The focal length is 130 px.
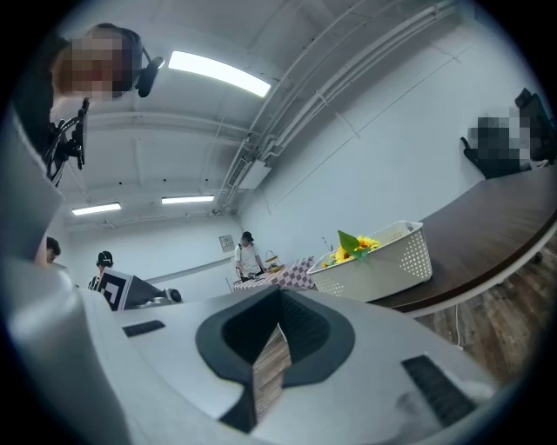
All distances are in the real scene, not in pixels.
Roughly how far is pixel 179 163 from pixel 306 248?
10.912ft

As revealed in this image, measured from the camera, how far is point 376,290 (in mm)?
268

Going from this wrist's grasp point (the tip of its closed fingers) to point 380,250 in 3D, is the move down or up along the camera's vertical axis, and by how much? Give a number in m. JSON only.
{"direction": "down", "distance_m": 0.026}

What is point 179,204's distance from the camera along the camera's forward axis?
3234 mm

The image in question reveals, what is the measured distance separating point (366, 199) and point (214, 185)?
3.669 m

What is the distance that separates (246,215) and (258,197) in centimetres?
93.2

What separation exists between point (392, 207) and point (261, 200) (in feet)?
9.971

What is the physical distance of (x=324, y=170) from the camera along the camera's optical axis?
7.325ft

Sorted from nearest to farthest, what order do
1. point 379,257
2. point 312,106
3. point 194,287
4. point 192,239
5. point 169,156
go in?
1. point 379,257
2. point 312,106
3. point 169,156
4. point 194,287
5. point 192,239

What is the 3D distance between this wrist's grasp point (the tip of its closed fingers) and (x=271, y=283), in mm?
1373

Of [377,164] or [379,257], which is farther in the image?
[377,164]

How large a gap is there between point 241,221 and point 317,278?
15.236ft

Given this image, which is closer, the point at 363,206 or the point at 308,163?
the point at 363,206

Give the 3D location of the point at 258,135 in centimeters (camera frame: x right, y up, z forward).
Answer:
(-44.1, 177.3, 251.5)

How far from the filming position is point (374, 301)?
10.64 inches

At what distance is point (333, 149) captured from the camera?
2033 millimetres

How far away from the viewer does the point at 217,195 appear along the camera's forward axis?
3.639 m

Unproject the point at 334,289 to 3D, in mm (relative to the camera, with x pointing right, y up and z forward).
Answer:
(160, -206, 331)

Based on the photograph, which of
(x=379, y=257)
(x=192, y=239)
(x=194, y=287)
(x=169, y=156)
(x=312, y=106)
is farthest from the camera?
(x=192, y=239)

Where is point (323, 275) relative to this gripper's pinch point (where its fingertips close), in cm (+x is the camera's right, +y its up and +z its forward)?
(13.5, -11.2, 24.3)

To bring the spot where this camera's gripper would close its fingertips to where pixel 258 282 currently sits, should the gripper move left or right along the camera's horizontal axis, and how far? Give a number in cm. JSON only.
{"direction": "left", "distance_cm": 24.9}

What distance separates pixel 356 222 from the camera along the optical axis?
6.327ft

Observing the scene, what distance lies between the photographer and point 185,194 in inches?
124.27

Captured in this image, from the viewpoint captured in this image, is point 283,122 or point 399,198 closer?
point 399,198

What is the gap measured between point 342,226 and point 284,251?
1.646 meters

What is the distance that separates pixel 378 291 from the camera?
0.266 metres

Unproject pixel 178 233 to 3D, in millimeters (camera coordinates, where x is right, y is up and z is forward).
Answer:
(-2971, -458, 3347)
